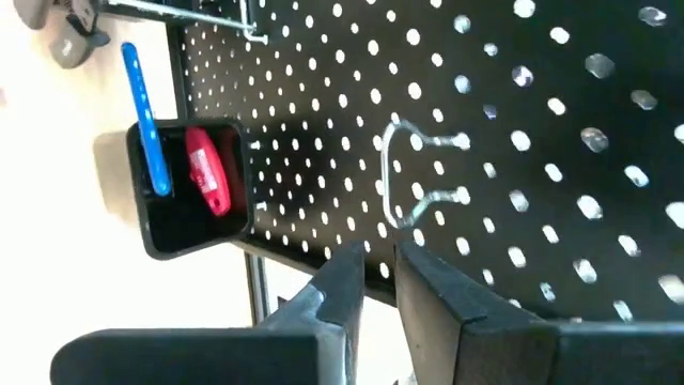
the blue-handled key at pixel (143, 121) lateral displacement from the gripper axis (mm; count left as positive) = 136
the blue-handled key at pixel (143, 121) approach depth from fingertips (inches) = 4.6
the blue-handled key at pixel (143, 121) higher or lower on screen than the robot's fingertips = higher
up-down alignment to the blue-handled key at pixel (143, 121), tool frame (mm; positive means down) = -23
